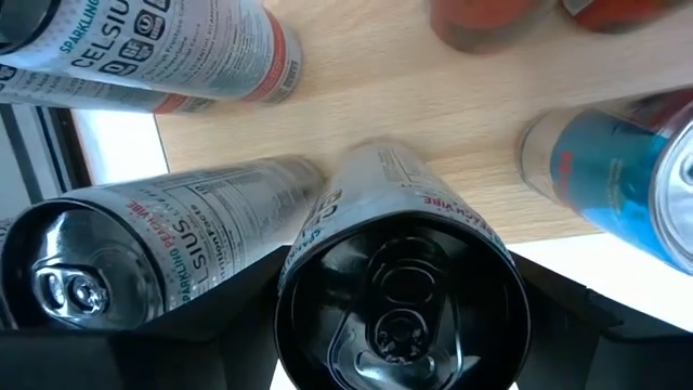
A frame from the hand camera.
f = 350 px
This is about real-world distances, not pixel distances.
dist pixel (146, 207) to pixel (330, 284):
0.059 m
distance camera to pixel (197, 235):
0.106 m
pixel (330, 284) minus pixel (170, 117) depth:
-0.177 m
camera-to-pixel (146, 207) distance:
0.098 m
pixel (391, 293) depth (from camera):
0.074 m
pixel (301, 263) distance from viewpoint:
0.075 m
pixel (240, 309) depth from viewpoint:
0.066 m
